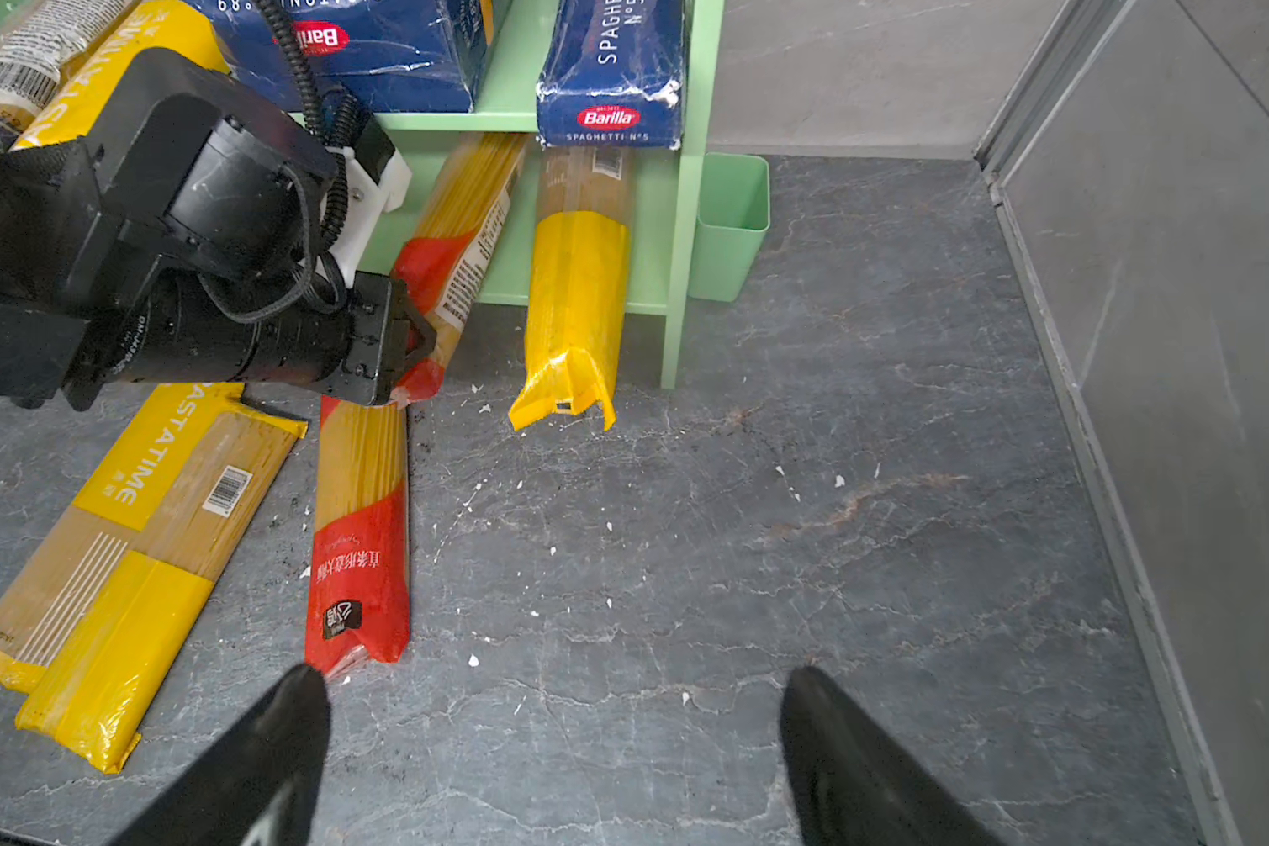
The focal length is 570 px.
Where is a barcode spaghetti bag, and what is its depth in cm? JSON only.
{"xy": [443, 263], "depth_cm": 38.6}
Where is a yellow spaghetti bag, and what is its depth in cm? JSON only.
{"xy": [584, 200], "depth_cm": 43.2}
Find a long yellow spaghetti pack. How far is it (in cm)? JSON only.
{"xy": [79, 637], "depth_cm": 43.8}
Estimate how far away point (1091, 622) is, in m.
0.408
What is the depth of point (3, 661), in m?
0.433
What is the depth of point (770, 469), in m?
0.482
